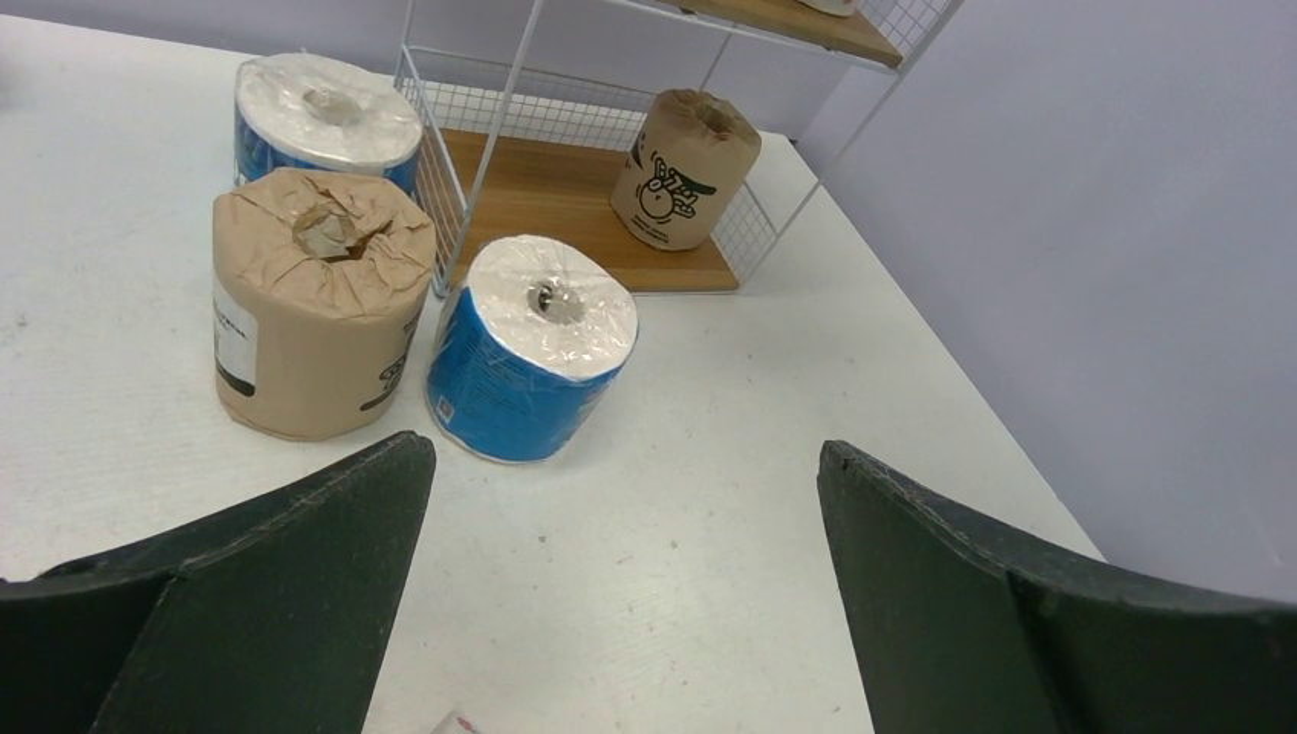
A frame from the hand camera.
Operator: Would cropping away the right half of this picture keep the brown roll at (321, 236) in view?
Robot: yes
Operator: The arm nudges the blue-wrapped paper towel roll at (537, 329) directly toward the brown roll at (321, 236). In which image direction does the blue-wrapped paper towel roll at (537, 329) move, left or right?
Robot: left
